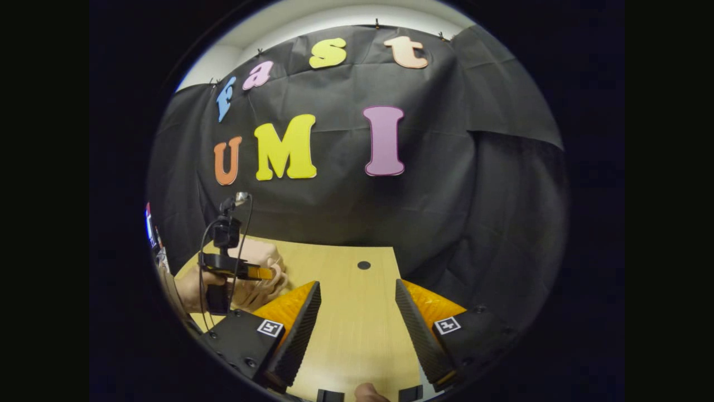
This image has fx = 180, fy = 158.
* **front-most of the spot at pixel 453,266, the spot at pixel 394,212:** The spot at pixel 394,212
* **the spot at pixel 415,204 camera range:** 80 cm
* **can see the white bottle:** No
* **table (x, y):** 357,334
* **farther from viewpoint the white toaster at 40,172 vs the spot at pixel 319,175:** No white toaster in this image
